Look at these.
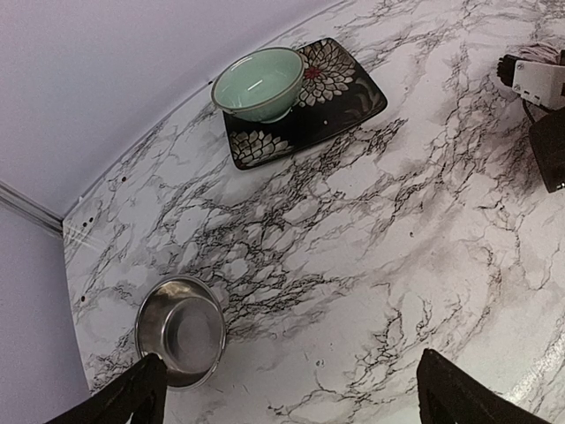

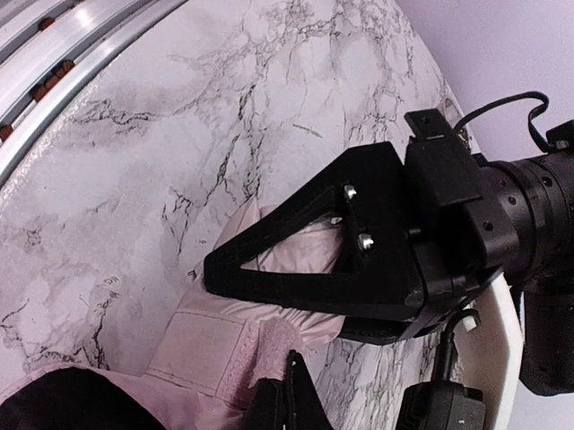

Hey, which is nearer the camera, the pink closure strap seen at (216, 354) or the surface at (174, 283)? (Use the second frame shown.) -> The pink closure strap seen at (216, 354)
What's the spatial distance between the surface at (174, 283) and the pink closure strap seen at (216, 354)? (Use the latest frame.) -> 0.053 m
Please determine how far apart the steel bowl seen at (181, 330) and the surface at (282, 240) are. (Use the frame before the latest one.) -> 0.152 m
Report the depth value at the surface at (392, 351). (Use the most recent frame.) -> 0.251 m
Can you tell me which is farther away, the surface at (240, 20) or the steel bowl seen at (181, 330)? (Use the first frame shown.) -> The surface at (240, 20)
